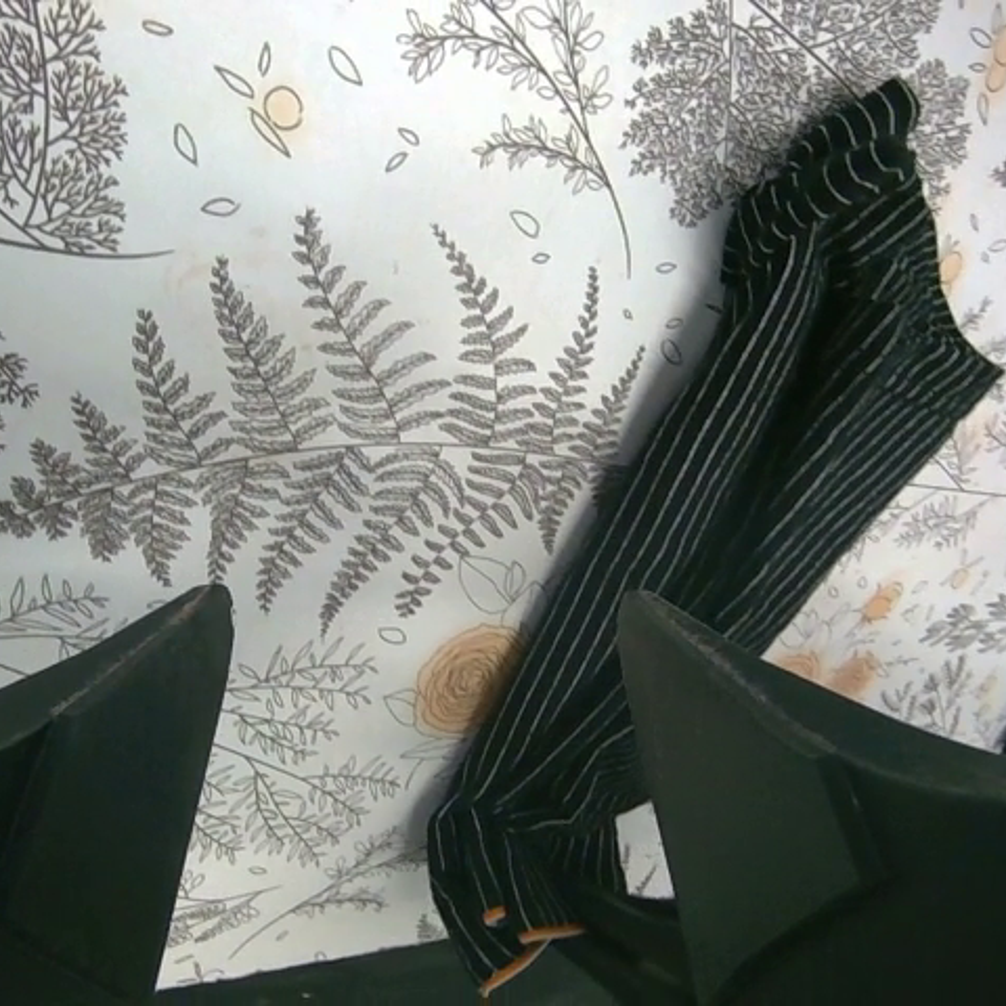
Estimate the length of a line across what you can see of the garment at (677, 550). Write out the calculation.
Actual size: about 23.1 cm
Endpoints: (432, 886), (928, 208)
Apparent size = sqrt((928 - 432)^2 + (886 - 208)^2) = 840 px
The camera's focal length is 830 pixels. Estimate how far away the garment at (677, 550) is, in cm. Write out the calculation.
Distance = focal length * actual size / apparent size = 830 * 23.1 / 840 = 22.8 cm
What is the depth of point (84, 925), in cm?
9.0
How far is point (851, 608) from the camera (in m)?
0.32
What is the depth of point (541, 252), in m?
0.19
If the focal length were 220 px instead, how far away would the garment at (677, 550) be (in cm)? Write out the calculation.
Distance = focal length * actual size / apparent size = 220 * 23.1 / 840 = 6.0 cm
